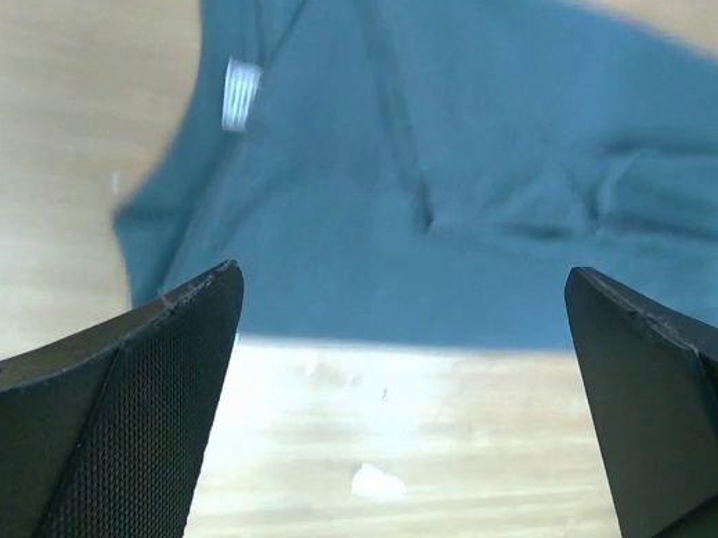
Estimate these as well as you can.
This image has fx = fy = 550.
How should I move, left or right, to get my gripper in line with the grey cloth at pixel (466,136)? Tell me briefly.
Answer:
Right, I think.
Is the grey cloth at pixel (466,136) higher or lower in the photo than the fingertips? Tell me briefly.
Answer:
In the photo, the grey cloth at pixel (466,136) appears higher than the fingertips.
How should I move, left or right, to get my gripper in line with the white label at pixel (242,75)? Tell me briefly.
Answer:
Left, I think.
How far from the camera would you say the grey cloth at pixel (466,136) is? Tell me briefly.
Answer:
The grey cloth at pixel (466,136) sits about 322 millimetres away.
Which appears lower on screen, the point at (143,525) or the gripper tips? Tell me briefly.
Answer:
In the photo, the point at (143,525) appears lower than the gripper tips.
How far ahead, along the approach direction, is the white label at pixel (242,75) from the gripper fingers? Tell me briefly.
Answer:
146 millimetres from the fingertips.
